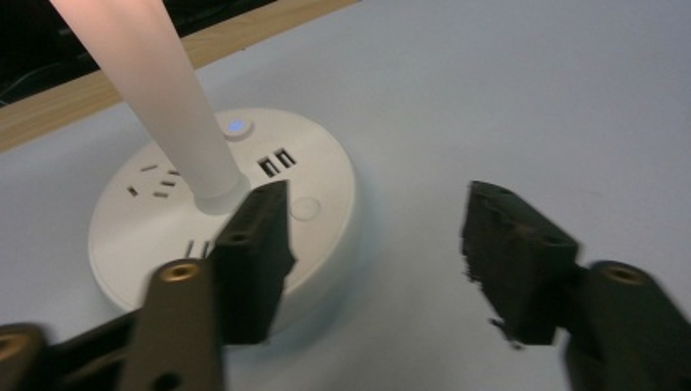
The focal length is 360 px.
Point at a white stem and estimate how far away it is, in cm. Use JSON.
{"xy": [123, 28], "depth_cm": 8.6}
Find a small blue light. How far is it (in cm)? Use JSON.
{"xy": [237, 126], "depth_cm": 17.7}
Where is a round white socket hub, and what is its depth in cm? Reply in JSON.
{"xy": [152, 230], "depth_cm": 14.5}
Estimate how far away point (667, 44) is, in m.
0.24
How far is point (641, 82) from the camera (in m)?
0.22
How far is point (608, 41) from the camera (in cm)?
25.1
